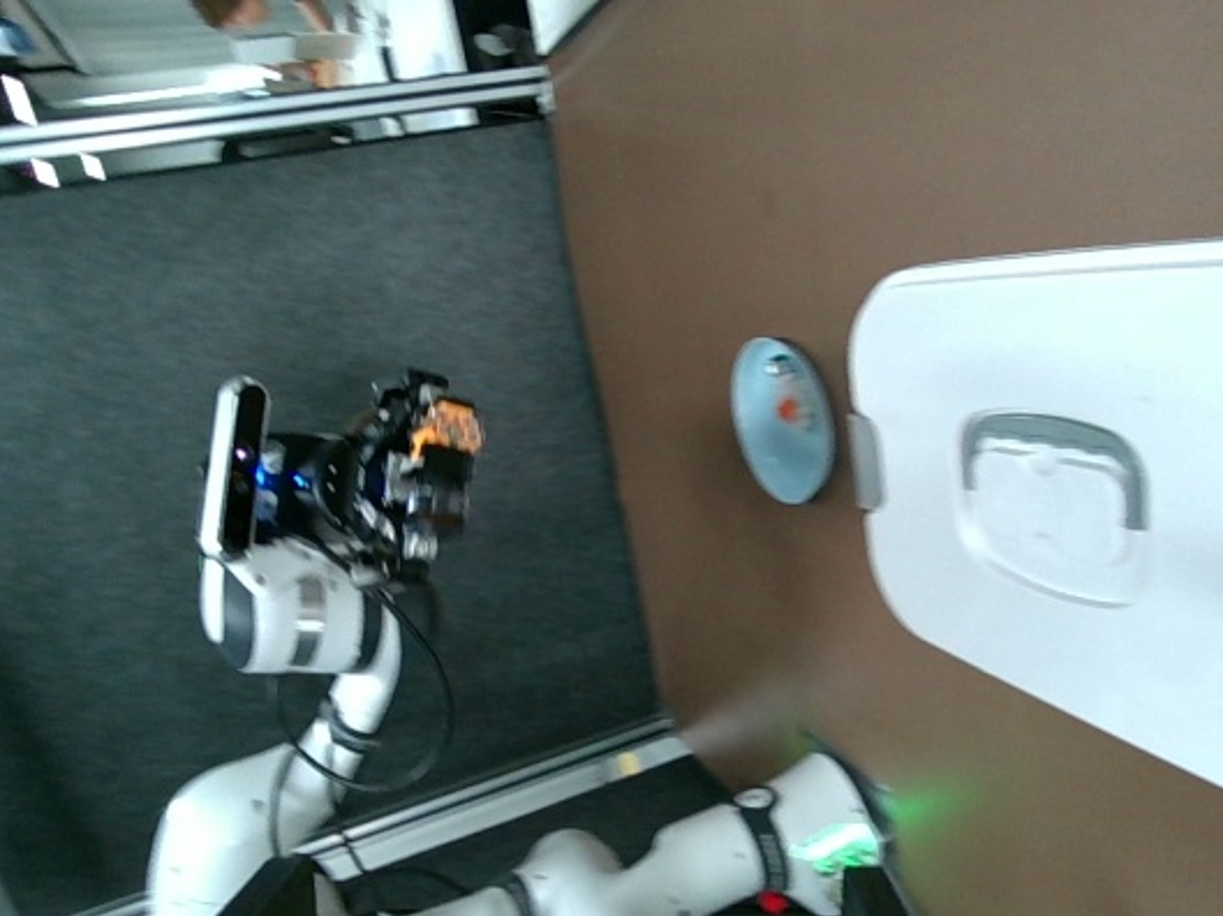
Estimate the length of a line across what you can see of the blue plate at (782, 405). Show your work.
True size ≈ 18.0 cm
Edge pixels: (763, 339), (803, 500)
Size in pixels = √((803 - 763)² + (500 - 339)²) = 166 px
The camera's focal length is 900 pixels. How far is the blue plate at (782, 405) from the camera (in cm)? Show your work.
Depth = focal length · true size / size in pixels = 900 · 18.0 / 166 = 97.6 cm
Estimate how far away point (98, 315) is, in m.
1.36
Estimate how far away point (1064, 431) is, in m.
0.43
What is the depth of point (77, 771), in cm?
153.2
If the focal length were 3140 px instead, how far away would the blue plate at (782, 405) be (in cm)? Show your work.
Depth = focal length · true size / size in pixels = 3140 · 18.0 / 166 = 340.5 cm
